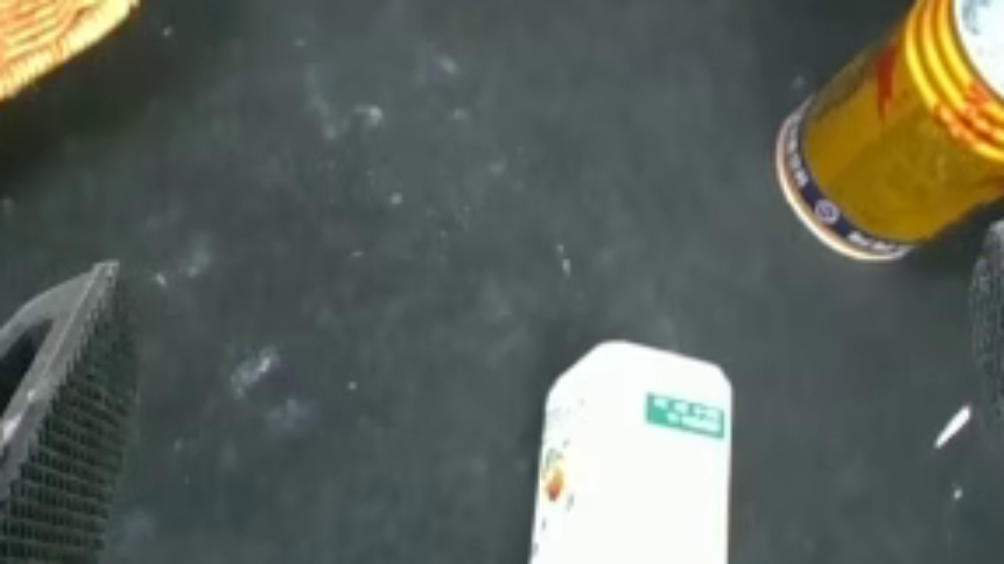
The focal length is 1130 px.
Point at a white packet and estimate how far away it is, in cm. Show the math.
Location: (631, 551)
Edge pixels: (537, 502), (729, 514)
Size in the image = √((729 − 537)² + (514 − 502)²) = 192 px
Physical size ≈ 5.1 cm
Distance = focal length × physical size / size in the image = 1130 × 5.1 / 192 = 30.0 cm
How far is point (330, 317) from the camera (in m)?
0.32
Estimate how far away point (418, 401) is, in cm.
32.4
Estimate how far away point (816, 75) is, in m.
0.42
